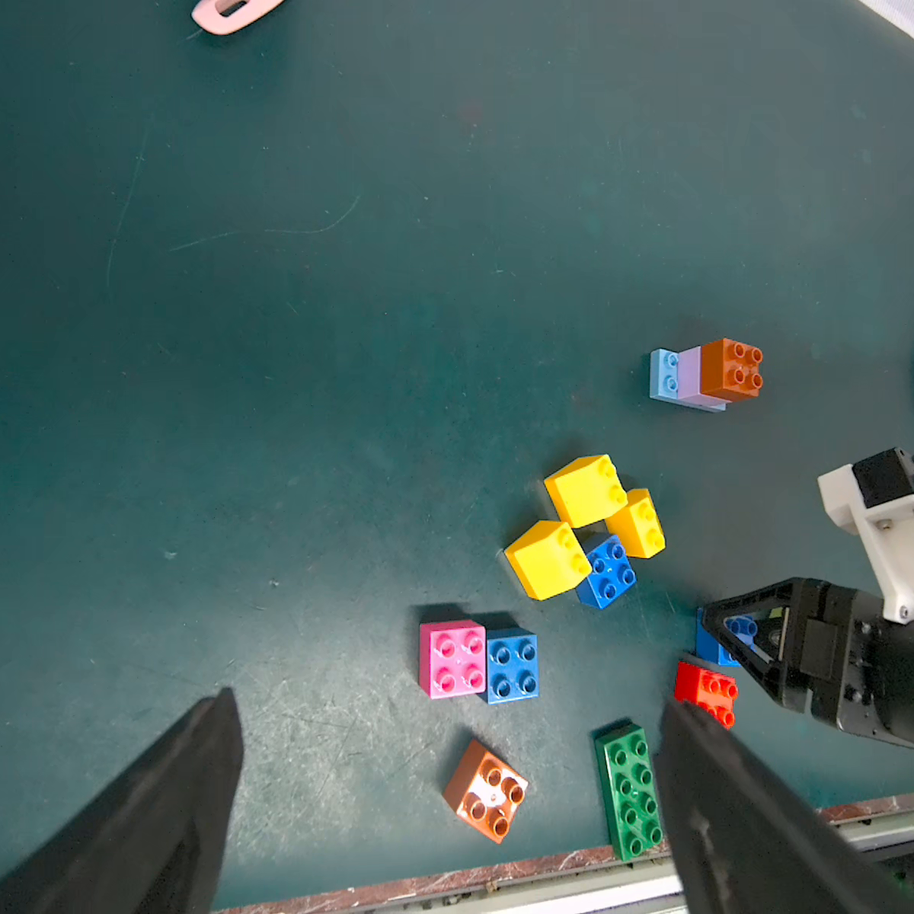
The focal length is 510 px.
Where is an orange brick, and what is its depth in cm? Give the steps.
Pixel: (486, 791)
Endpoints: (456, 771), (515, 811)
Span in pixels = √((515 - 456)² + (811 - 771)²) = 71 px
True span ≈ 3.7 cm
Distance from the camera = focal length × true span / span in pixels = 510 × 3.7 / 71 = 26.6 cm
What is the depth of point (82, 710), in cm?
22.0
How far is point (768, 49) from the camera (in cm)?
44.2
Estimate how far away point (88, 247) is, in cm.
23.7
